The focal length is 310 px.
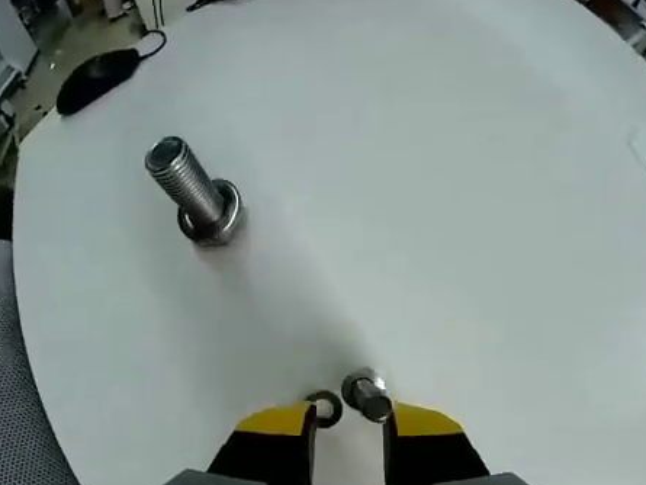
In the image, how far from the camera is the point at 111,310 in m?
0.158

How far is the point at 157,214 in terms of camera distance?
0.180 meters

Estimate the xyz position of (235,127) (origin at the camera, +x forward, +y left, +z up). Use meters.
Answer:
(0.202, 0.062, 0.084)

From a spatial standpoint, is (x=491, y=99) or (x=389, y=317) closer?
(x=389, y=317)

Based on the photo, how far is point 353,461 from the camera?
12.4 cm

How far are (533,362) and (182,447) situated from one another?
207mm

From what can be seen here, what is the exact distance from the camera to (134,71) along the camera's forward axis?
0.811ft

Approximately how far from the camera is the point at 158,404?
13.7 centimetres

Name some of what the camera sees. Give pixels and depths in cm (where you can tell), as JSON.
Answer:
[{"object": "white table", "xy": [476, 188], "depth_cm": 17.7}, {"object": "threaded stud", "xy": [193, 192], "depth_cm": 13.0}, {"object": "washer", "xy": [321, 405]}]

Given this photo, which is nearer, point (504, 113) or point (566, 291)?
point (566, 291)

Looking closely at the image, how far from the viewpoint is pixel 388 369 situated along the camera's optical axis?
14.1 cm

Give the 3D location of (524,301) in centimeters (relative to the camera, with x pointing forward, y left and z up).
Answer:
(14.9, -11.9, -3.3)

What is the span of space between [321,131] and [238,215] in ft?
0.269

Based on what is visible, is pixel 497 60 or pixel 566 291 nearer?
pixel 566 291

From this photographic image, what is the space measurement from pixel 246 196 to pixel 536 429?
226 millimetres

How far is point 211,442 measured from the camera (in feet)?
0.424

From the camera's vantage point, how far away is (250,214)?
17.5 cm

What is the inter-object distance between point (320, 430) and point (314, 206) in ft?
0.400
